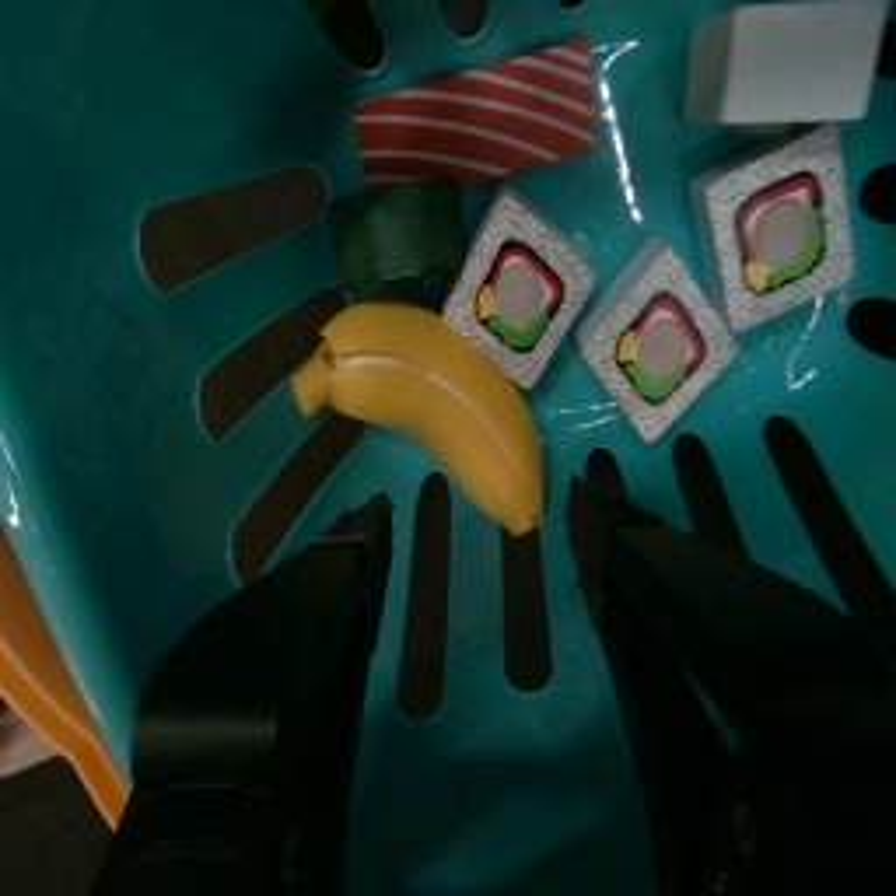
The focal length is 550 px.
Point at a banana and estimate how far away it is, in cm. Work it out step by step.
Pixel: (428, 404)
Opposite edges: (324, 337), (539, 461)
Apparent size = sqrt((539 - 324)**2 + (461 - 337)**2) = 248 px
Real size ~ 8.2 cm
Distance from the camera = focal length * real size / apparent size = 550 * 8.2 / 248 = 18.2 cm
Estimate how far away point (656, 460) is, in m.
0.211
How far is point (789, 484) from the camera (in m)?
0.190
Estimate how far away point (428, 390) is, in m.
0.186
